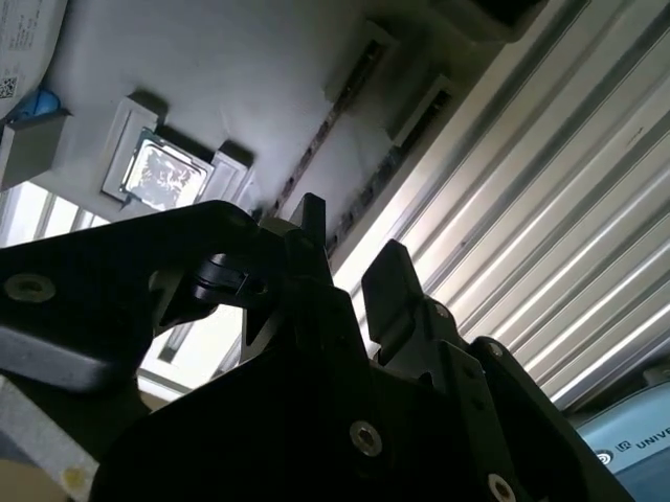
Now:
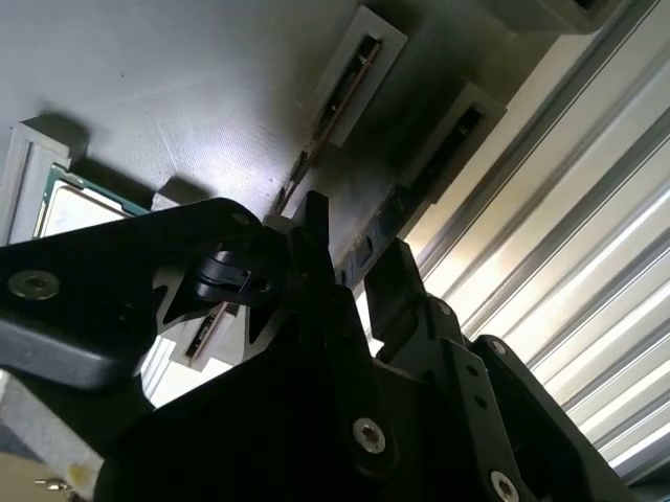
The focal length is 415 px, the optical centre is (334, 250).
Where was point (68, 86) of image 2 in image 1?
[157, 71]
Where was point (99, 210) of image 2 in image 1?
[174, 163]
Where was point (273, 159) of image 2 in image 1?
[302, 128]
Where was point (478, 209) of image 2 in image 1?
[452, 171]
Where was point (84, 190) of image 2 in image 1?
[164, 148]
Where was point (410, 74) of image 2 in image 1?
[402, 68]
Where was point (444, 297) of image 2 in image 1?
[426, 242]
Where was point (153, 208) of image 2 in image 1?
[213, 162]
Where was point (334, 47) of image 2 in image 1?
[348, 48]
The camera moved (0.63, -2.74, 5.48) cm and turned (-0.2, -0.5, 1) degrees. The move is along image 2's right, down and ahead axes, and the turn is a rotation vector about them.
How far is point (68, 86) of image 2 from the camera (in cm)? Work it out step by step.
In image 1: (157, 71)
Lens distortion: small
Without the rotation = (157, 71) rotated by (0.2, 0.5, -1) degrees = (158, 73)
Parallax in x = 158 - 68 = 90 px
Pixels from centre = 158 - 334 = -176 px
Depth = (focal length × move right - pixels from centre × move ahead) / parallax = (415 × 0.63 - (-176) × 5.48) / 90 = (261.45 - (-964.48)) / 90 = 1225.93 / 90 = 13.6 cm
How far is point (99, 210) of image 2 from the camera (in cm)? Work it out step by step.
In image 1: (174, 163)
Lens distortion: small
Without the rotation = (174, 163) rotated by (0.2, 0.5, -1) degrees = (177, 165)
Parallax in x = 177 - 99 = 78 px
Pixels from centre = 177 - 334 = -157 px
Depth = (focal length × move right - pixels from centre × move ahead) / parallax = (415 × 0.63 - (-157) × 5.48) / 78 = (261.45 - (-860.36)) / 78 = 1121.81 / 78 = 14.4 cm
